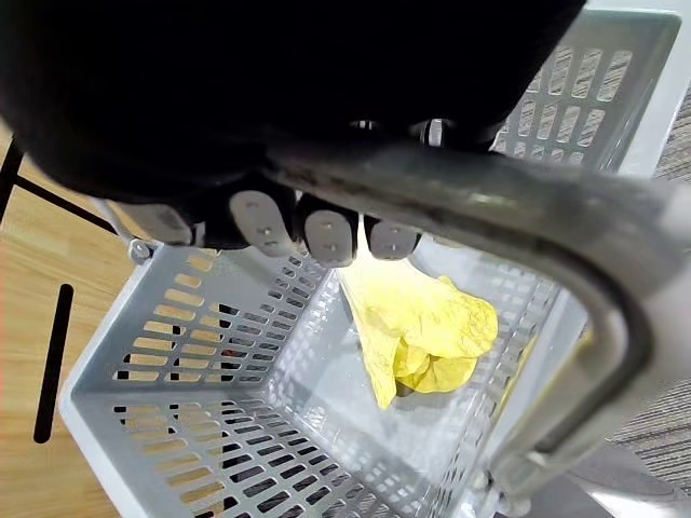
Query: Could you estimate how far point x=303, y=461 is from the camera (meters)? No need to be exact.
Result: Approximately 0.28 m
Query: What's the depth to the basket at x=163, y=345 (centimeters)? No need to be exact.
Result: Approximately 27 cm
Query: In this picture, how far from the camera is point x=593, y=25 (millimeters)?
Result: Approximately 154 mm
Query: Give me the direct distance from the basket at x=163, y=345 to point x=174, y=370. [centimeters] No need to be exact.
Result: Approximately 3 cm
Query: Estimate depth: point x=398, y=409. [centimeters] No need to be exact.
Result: Approximately 30 cm
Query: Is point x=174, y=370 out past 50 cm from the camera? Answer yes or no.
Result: No
